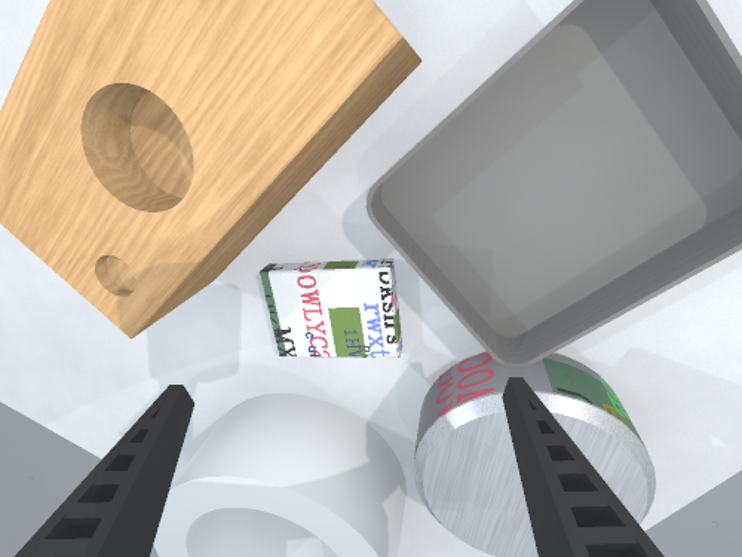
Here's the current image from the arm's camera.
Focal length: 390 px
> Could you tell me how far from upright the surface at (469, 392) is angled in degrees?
1 deg
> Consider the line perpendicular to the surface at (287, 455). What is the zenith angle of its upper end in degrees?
90 deg
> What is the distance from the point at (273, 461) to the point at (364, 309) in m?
0.070 meters
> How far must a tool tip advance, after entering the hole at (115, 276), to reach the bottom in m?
0.004 meters
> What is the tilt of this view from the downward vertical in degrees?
26 deg
